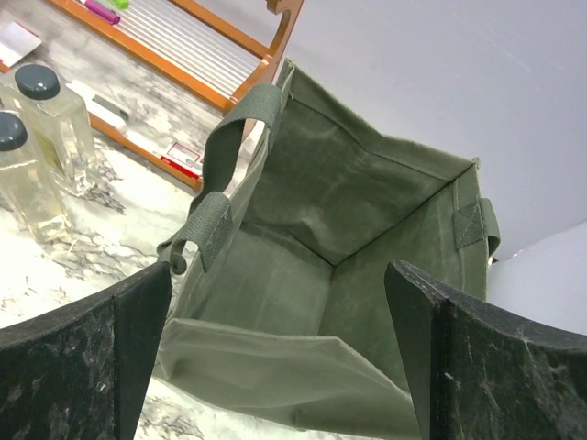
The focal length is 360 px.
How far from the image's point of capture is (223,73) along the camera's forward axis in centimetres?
48.1

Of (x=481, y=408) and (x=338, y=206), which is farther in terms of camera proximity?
(x=338, y=206)

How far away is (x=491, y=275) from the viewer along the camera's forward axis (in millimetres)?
726

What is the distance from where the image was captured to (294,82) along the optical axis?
31.5 centimetres

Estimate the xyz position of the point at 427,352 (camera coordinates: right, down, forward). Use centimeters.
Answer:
(3.8, 3.8, 10.4)

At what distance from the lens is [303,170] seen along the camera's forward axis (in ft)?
1.358

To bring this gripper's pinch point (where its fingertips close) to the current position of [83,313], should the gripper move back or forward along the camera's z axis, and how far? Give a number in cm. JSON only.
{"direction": "back", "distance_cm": 6.0}

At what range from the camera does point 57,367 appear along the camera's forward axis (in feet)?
0.248

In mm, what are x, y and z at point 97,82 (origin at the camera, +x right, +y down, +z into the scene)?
(-323, -227, 584)

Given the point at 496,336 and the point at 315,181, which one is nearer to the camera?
the point at 496,336

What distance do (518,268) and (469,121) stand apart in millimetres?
299

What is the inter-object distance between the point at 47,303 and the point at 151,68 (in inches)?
12.27

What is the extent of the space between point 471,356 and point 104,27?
0.521 meters

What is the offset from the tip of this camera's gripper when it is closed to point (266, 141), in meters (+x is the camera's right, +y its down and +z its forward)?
(-0.014, -0.077, 0.117)

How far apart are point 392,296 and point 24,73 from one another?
0.408 meters

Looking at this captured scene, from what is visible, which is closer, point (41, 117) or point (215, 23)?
point (41, 117)

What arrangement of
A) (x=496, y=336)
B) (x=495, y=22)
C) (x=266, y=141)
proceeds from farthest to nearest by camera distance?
(x=495, y=22), (x=266, y=141), (x=496, y=336)

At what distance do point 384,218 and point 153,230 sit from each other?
317mm

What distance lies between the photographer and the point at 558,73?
1.518ft

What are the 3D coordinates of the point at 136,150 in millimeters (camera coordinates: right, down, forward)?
(-235, -105, 531)

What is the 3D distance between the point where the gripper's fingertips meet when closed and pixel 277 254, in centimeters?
40.6

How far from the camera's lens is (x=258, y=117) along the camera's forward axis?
0.867 feet

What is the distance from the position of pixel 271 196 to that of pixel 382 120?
28.6cm

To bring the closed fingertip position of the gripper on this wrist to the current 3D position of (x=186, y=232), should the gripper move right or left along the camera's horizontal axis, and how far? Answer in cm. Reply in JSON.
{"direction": "left", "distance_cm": 5.5}

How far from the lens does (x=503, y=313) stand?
0.089 meters

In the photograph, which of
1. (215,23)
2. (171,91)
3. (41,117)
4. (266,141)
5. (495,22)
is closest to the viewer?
(266,141)

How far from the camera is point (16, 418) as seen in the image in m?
0.065
